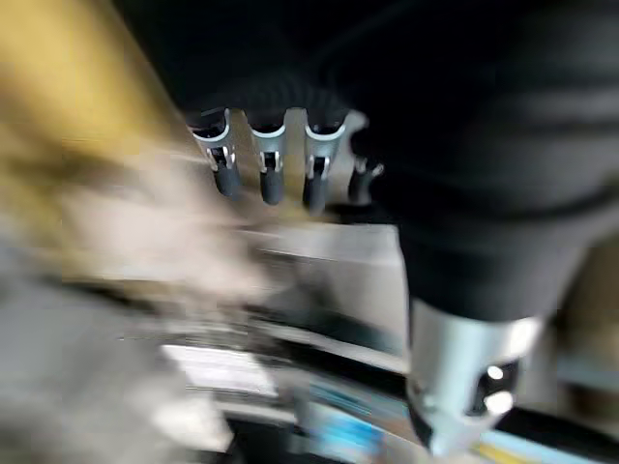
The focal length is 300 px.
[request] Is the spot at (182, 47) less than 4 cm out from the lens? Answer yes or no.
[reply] no
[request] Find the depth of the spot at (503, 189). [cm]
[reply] about 4.8 cm
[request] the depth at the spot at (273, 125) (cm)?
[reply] about 14.5 cm
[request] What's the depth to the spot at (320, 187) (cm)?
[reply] about 16.6 cm
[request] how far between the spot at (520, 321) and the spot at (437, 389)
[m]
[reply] about 0.032 m
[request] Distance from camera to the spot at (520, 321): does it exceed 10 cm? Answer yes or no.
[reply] no
